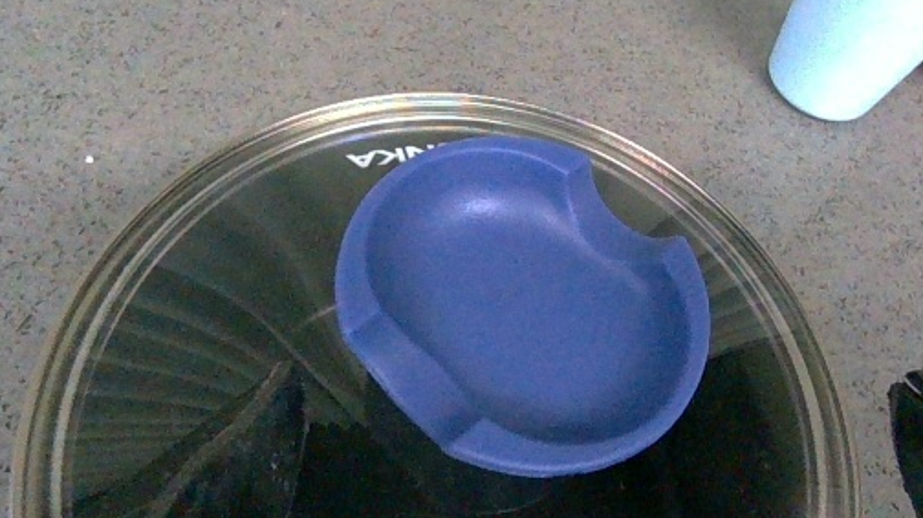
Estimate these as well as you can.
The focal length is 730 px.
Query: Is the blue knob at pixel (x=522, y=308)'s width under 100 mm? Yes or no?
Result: yes
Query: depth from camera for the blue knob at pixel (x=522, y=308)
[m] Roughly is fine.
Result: 0.12 m
